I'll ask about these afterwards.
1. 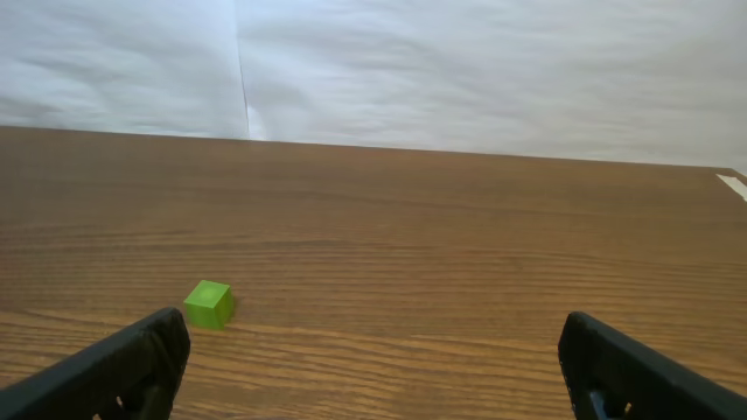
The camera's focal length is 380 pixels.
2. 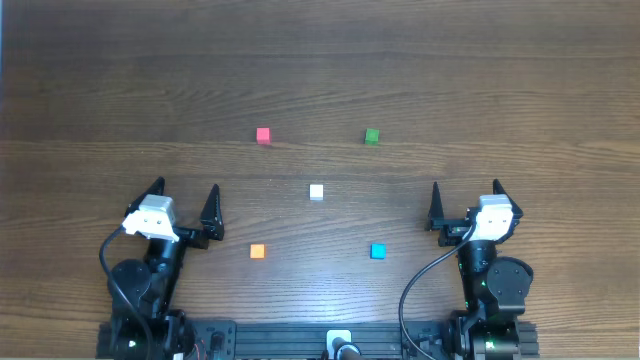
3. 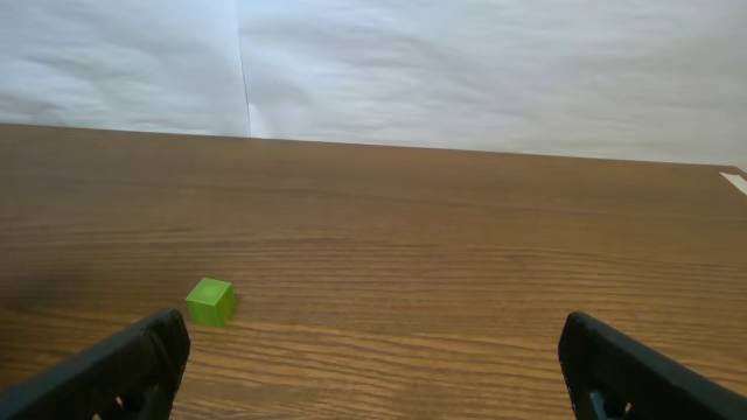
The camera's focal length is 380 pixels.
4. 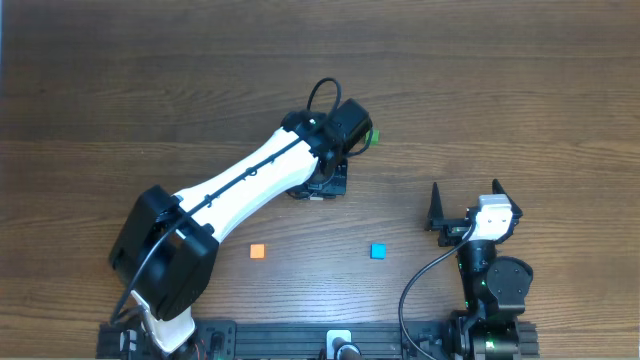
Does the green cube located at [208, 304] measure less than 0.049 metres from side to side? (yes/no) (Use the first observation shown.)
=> yes
